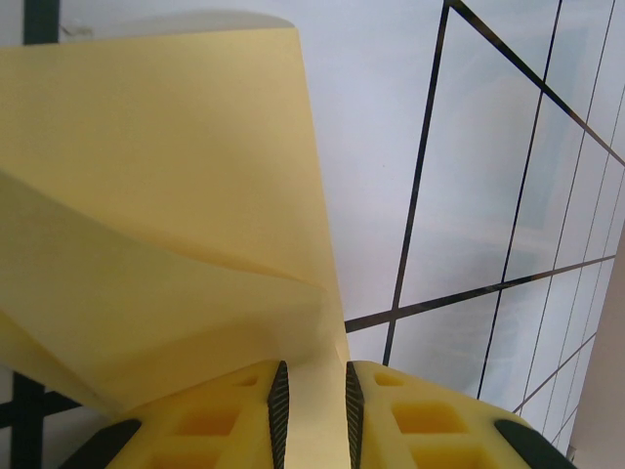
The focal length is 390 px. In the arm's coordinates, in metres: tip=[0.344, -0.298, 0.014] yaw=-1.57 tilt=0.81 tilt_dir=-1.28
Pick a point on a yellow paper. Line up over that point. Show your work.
Yellow paper: at (168, 264)
Spot straight below the gripper: (302, 369)
Gap right in the image ≈ -0.031 m
Gap up in the image ≈ 0.035 m
Image right, in the arm's axes = (cos(yaw), sin(yaw)) = (cos(-1.57), sin(-1.57)) = (0.001, -1.000)
Image up, in the arm's axes = (-sin(yaw), cos(yaw)) = (1.000, 0.001)
Move = gap right × image right + gap up × image up = -0.031 × (0.001, -1.000) + 0.035 × (1.000, 0.001) = (0.035, 0.031) m
New position = tip + move = (0.344, -0.298) + (0.035, 0.031) = (0.379, -0.267) m
Length of the move = √(0.035² + 0.031²) = 0.047 m
Lined up before moving (within 0.02 m)? 0.047 ≥ 0.02, so no
